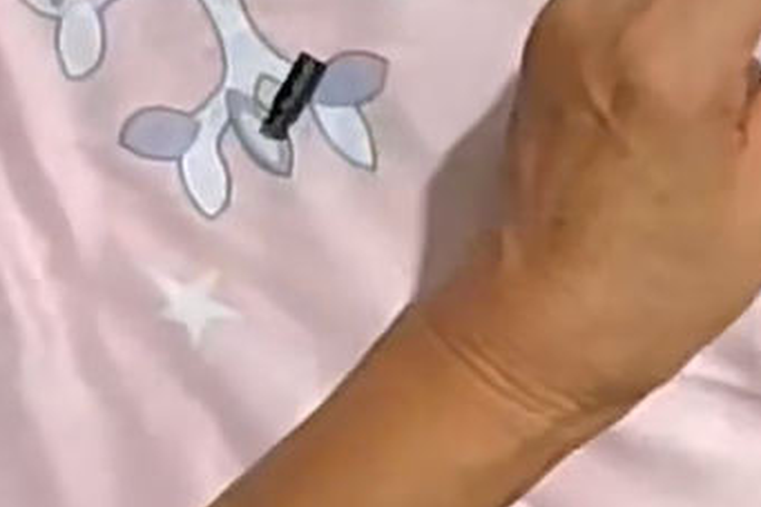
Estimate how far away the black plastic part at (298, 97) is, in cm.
41.2
